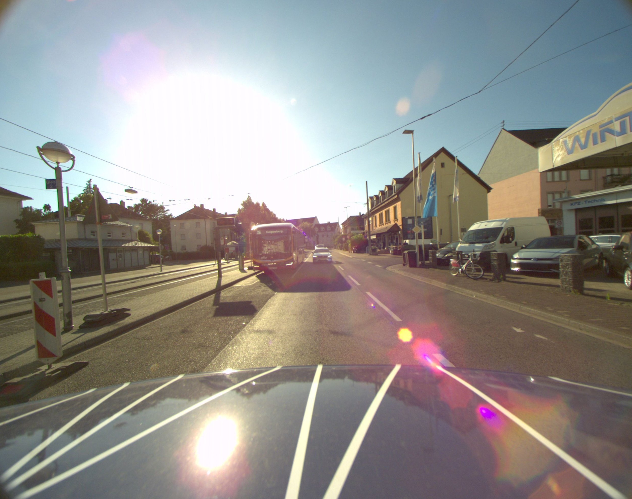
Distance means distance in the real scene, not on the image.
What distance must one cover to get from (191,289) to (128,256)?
82.9 feet

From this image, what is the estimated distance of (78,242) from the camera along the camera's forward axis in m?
23.7

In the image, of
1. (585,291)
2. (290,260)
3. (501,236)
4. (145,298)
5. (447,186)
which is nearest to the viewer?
(585,291)

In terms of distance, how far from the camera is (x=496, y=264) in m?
8.09

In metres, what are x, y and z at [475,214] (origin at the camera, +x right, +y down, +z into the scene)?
(20.10, -4.38, 28.71)

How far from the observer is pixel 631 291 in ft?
18.7

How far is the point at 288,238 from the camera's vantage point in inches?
563

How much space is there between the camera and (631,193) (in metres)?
12.9

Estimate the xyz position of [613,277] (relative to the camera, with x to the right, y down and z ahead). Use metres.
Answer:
(9.49, 0.90, 7.17)

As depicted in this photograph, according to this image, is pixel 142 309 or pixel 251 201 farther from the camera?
pixel 251 201

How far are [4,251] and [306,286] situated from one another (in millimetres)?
26463

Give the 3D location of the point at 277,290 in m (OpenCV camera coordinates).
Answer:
(-1.56, 1.65, 9.41)

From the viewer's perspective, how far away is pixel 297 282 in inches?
439

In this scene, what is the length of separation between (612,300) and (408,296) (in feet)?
15.3

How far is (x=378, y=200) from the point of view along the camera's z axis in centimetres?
4044

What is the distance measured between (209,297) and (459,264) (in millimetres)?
10126

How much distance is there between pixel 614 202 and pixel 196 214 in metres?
68.3

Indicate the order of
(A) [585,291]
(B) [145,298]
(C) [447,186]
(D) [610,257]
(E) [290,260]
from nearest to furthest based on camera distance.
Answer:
(A) [585,291] < (D) [610,257] < (B) [145,298] < (E) [290,260] < (C) [447,186]

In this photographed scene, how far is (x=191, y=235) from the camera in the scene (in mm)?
59514

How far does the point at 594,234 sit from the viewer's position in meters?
14.9

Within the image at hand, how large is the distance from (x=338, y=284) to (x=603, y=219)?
69.9 feet

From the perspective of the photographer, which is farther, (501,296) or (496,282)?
(496,282)

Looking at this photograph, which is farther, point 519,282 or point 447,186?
point 447,186
